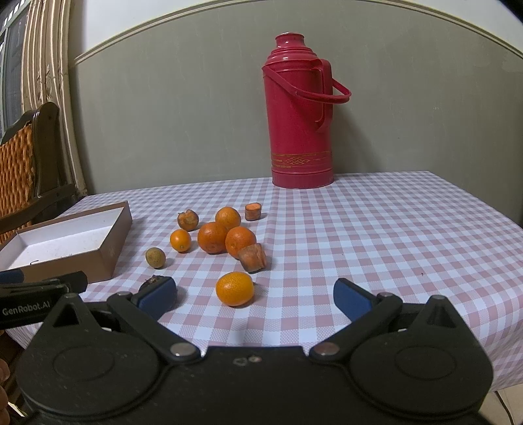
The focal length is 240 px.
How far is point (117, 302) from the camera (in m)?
0.078
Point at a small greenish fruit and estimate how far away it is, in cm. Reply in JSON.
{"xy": [155, 257], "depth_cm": 28.5}
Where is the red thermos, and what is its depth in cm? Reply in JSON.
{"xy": [302, 114], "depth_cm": 46.7}
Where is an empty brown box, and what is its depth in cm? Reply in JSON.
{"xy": [108, 252], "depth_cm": 28.8}
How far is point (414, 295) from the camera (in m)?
0.195
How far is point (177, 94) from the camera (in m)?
0.617
